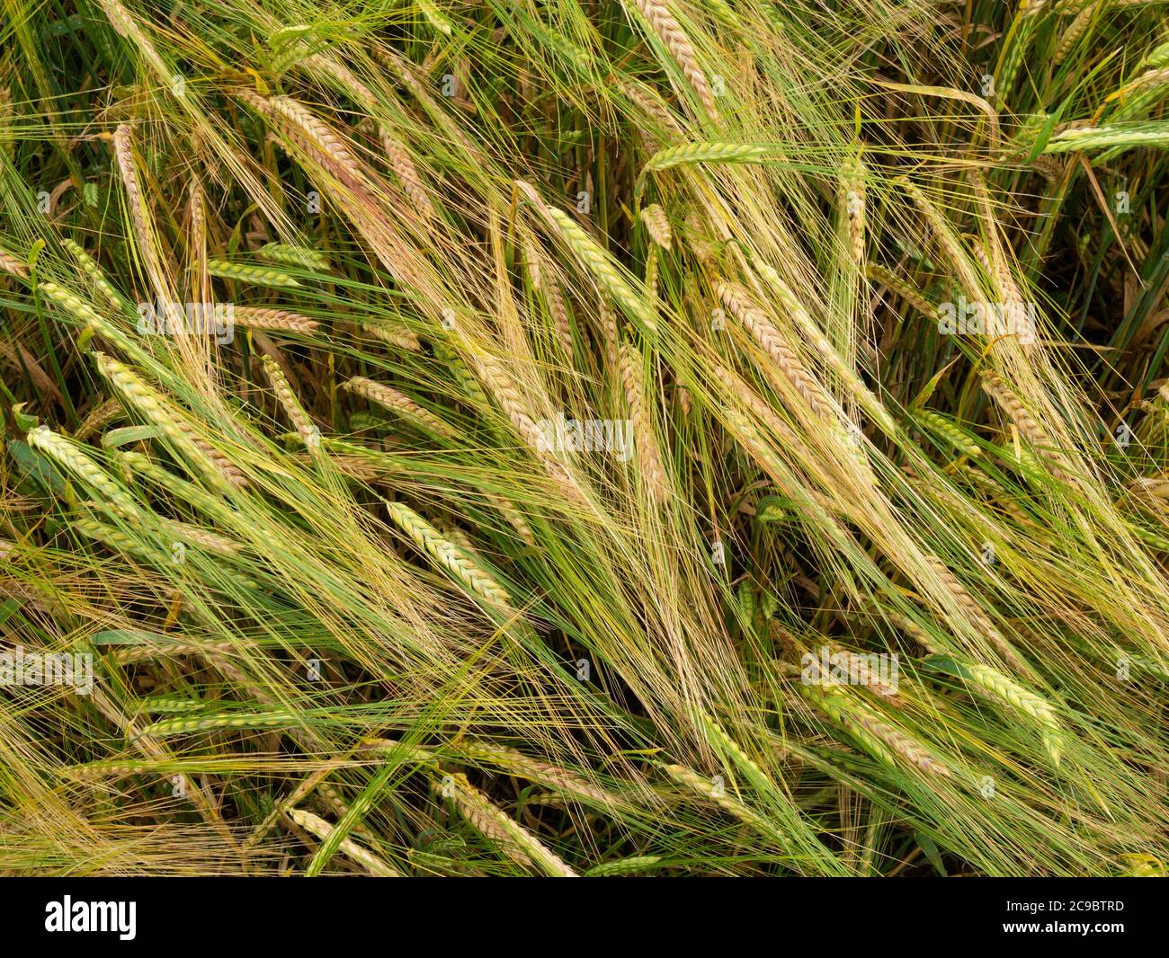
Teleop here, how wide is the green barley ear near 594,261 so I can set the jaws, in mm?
12 millimetres
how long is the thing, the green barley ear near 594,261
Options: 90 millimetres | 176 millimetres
90 millimetres
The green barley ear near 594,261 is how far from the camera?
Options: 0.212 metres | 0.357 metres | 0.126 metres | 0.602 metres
0.602 metres
